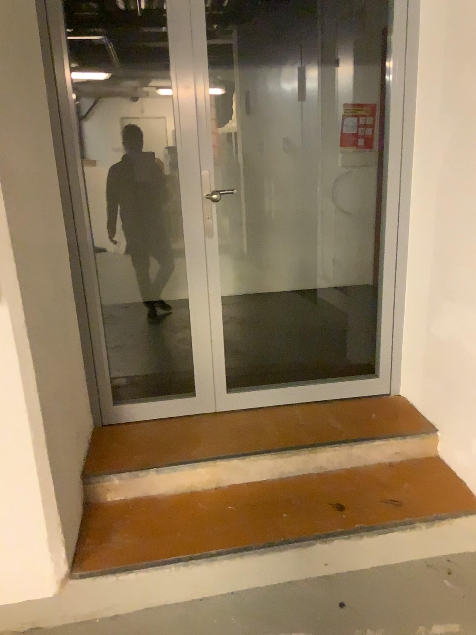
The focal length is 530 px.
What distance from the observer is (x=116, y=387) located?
2941mm

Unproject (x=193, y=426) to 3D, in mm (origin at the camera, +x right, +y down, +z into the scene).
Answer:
(-205, 546, 2477)

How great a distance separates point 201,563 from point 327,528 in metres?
0.48

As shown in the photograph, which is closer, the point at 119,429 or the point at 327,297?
the point at 119,429

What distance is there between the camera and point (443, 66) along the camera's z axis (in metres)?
2.02

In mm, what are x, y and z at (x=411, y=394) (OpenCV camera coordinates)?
(834, 400, 2514)

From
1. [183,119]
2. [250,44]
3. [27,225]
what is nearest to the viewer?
[27,225]

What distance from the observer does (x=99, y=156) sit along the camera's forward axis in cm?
227

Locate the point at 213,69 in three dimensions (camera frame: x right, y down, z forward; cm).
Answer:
(-19, -191, 416)

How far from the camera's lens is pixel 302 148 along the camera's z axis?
445cm

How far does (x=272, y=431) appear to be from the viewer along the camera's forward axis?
2395 mm

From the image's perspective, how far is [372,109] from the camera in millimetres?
4465

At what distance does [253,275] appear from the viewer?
15.5 feet

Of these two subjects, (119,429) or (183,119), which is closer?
(183,119)

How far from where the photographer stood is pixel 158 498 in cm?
212

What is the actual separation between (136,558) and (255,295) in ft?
10.3

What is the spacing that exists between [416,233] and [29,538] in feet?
6.28

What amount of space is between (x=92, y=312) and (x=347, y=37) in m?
3.31

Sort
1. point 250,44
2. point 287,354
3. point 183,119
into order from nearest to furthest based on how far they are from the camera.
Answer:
1. point 183,119
2. point 287,354
3. point 250,44

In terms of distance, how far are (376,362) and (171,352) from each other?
55.6 inches

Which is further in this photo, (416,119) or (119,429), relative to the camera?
(119,429)

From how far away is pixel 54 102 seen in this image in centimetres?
212

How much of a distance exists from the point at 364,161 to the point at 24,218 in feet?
11.9
